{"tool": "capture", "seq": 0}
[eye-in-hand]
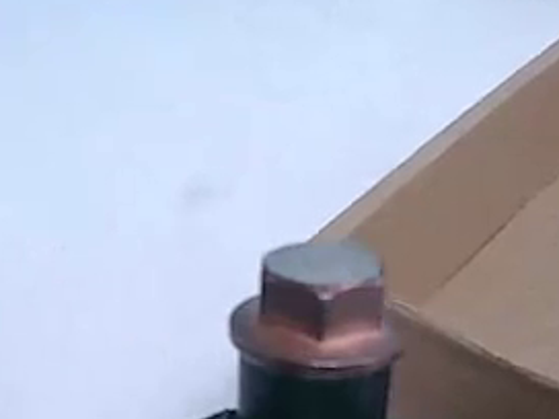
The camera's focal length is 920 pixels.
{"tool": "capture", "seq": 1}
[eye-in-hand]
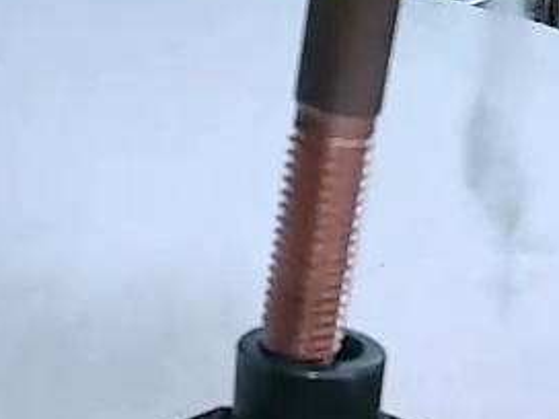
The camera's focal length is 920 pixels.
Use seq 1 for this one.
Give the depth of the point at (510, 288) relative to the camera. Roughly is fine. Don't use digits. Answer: twenty-nine centimetres
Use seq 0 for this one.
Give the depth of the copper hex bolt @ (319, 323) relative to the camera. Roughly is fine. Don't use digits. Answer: eleven centimetres
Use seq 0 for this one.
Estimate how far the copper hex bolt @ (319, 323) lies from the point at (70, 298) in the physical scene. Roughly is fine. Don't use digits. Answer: eighteen centimetres
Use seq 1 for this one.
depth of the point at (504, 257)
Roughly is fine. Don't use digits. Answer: thirty-one centimetres
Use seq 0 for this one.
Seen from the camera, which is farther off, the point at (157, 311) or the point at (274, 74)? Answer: the point at (274, 74)
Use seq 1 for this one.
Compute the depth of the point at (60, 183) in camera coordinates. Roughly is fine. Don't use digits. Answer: thirty-six centimetres
